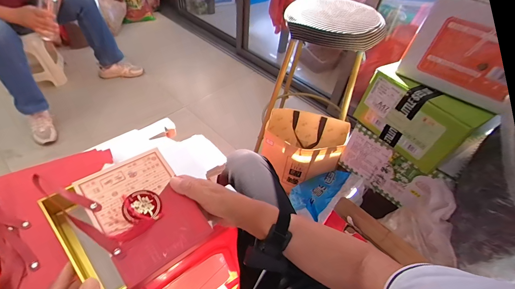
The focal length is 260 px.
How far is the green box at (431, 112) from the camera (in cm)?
64.9
